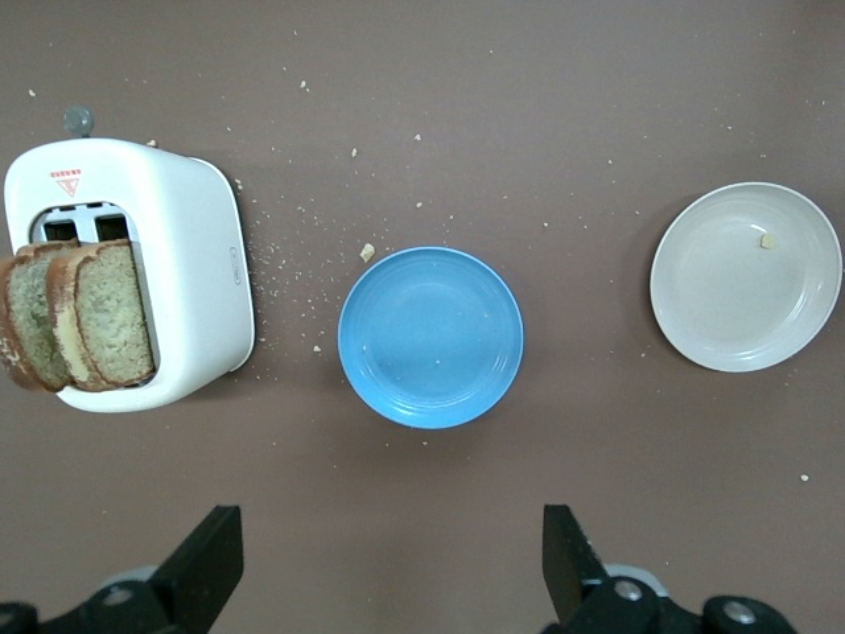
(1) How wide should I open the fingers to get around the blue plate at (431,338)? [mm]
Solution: 199 millimetres
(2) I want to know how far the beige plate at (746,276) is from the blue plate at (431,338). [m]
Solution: 0.341 metres
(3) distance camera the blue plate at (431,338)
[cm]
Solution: 56.6 centimetres
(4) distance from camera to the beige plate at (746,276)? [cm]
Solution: 53.6 centimetres
